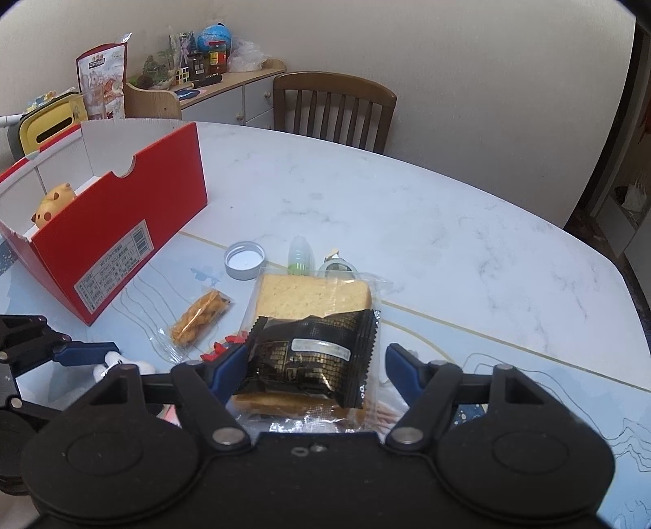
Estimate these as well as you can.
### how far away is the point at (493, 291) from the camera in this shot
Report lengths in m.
Roughly 0.285 m from the viewpoint.

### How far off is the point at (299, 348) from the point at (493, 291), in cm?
I'd say 24.1 cm.

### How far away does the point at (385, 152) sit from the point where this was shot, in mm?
The camera is 1095 mm from the point at (385, 152).

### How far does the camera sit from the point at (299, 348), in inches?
That's 5.8 in.

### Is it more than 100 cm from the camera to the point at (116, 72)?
No.

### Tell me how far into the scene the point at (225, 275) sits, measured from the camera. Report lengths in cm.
The depth is 27.5 cm.

